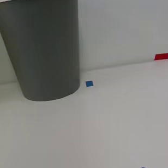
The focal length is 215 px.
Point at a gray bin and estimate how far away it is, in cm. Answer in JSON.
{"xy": [44, 42], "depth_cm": 45.2}
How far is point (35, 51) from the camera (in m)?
0.461
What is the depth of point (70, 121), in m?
0.426
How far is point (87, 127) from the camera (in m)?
0.397
